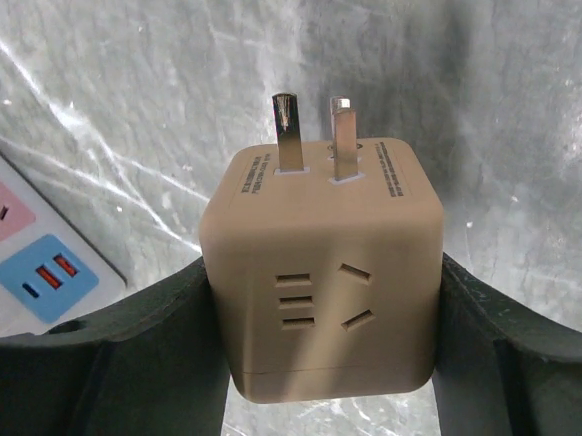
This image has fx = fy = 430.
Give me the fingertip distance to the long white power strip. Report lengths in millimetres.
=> 150mm
